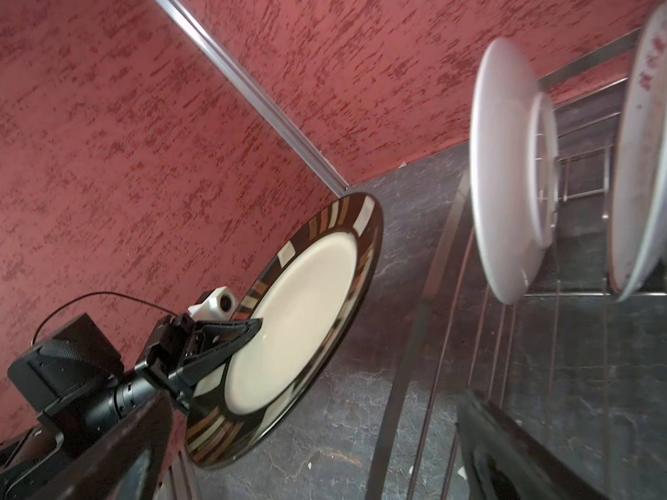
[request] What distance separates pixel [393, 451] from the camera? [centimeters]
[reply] Along the camera's viewing axis, pixel [393, 451] is 30.9cm out.
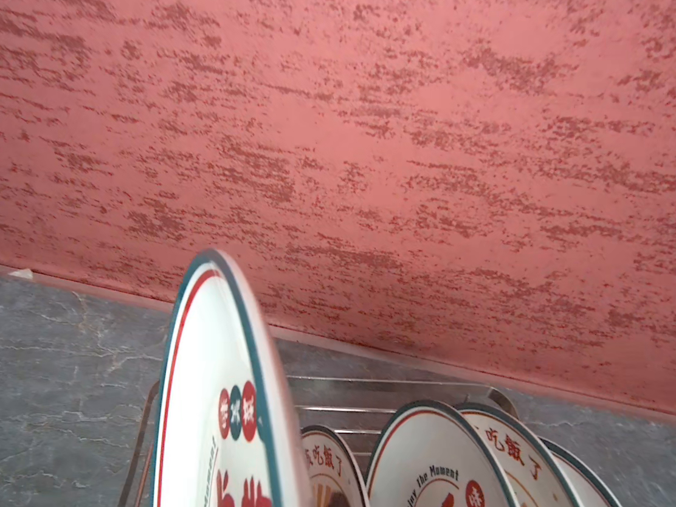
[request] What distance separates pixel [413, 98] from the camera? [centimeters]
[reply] Along the camera's viewing axis, pixel [413, 98] is 35.2cm out.
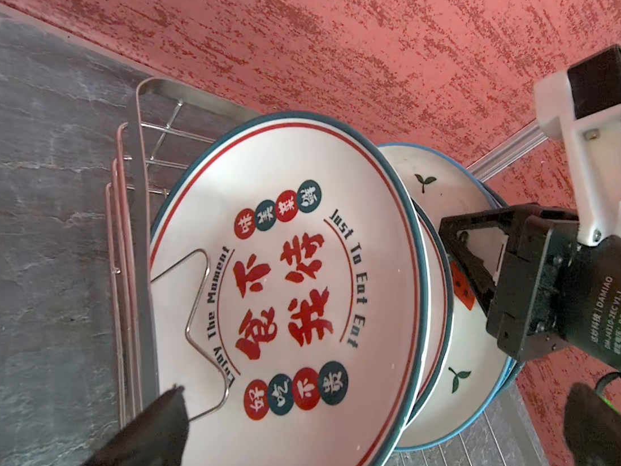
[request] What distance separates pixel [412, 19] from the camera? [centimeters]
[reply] Along the camera's viewing axis, pixel [412, 19] is 42.0cm out.
